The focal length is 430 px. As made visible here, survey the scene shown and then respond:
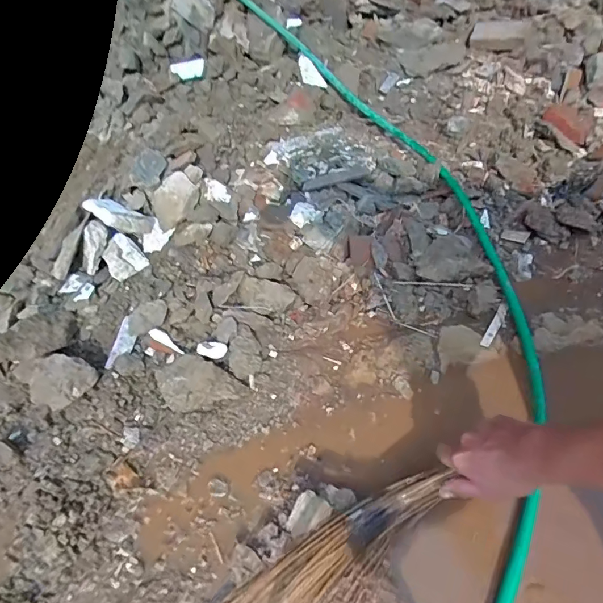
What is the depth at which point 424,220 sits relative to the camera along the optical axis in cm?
91.1

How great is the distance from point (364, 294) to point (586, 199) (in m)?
0.551

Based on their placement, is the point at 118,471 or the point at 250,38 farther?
the point at 250,38

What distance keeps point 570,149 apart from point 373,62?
0.570 metres

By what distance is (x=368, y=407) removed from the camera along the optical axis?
2.283 feet

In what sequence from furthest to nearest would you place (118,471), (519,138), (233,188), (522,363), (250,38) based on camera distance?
(250,38)
(519,138)
(233,188)
(522,363)
(118,471)

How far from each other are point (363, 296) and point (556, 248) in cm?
40.5

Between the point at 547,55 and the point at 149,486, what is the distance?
1.482 m

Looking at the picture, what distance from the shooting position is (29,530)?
1.946 ft

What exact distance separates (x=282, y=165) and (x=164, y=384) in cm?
55.4

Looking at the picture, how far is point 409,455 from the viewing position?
25.12 inches

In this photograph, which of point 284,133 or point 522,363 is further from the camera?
point 284,133

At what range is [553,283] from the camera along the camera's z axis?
2.714 ft

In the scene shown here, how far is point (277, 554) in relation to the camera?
0.552 metres

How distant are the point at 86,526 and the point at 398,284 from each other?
63.5 centimetres

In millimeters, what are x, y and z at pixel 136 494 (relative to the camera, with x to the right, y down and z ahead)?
(-236, 276, 622)

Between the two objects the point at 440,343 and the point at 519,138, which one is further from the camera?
the point at 519,138

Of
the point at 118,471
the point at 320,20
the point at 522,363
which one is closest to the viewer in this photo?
the point at 118,471

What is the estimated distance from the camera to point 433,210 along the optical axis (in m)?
0.910

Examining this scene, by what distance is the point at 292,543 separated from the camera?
55.7cm

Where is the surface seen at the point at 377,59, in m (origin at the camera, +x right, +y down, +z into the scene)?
(0.217, -0.688, 1.235)

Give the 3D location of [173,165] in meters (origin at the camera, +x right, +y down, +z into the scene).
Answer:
(-0.260, -0.276, 0.883)

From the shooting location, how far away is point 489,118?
106.8 cm
